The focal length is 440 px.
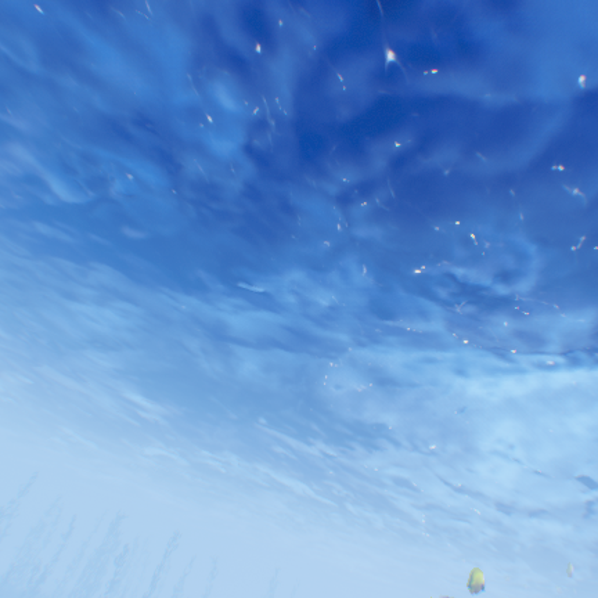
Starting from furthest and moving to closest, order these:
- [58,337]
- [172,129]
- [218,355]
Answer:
[58,337] → [218,355] → [172,129]

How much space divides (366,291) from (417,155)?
4.20 metres

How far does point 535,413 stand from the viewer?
13.4 meters

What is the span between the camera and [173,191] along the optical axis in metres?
10.6

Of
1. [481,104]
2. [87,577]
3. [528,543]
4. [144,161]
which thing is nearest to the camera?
[481,104]

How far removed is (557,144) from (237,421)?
65.8ft

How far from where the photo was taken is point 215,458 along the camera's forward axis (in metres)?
32.0

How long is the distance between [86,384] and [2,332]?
5.26 meters

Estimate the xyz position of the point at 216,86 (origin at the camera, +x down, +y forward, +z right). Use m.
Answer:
(-3.77, 8.05, -1.45)

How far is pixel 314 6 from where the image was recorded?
650 cm

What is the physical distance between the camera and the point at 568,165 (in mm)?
7104

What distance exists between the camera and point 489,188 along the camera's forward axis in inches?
311

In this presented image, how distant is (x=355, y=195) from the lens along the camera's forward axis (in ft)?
29.5

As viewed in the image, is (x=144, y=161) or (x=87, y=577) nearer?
(x=144, y=161)

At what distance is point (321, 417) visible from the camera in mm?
19174

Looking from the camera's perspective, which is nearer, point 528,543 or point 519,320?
point 519,320

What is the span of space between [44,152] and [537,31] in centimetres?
1059

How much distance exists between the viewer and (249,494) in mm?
39428

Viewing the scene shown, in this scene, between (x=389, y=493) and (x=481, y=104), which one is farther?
(x=389, y=493)

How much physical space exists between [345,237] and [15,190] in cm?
940

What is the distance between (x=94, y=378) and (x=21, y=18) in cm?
2023

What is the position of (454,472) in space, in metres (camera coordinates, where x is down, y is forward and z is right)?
(7.88, 19.61, 7.07)

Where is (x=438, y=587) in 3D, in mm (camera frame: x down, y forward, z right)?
(34455, 51367, 16633)
